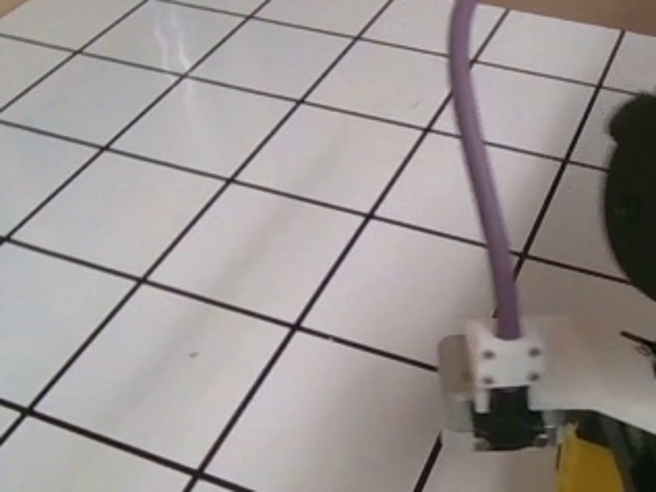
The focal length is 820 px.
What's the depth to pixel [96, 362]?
44.8 centimetres
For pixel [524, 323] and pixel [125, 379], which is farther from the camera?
pixel [125, 379]
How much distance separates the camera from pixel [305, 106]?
61.4 centimetres
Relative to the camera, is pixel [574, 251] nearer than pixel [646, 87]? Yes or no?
yes
